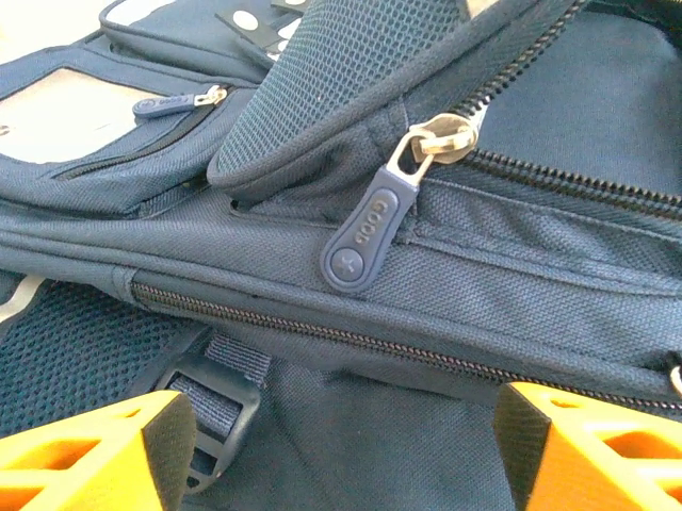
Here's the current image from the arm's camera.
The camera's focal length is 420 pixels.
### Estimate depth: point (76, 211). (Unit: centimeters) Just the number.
15.1

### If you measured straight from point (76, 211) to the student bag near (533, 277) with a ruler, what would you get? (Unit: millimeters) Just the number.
154

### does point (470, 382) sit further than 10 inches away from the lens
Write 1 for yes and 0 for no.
0

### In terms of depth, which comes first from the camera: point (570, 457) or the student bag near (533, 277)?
point (570, 457)

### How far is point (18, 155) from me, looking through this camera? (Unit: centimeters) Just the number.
17.7

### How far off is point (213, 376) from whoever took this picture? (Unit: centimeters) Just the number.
13.5

